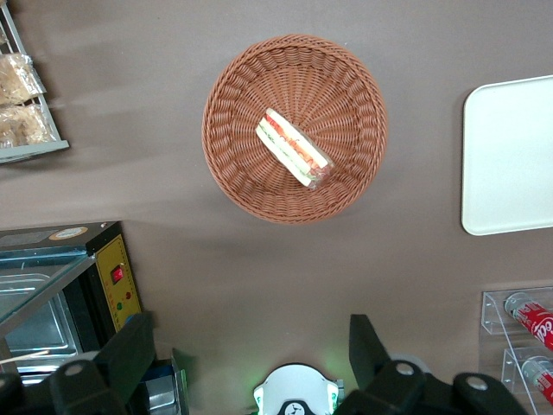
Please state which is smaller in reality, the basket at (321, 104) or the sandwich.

the sandwich

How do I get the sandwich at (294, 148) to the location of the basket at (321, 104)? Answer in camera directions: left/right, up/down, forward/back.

right 4.8 centimetres / up 8.3 centimetres / forward 5.5 centimetres

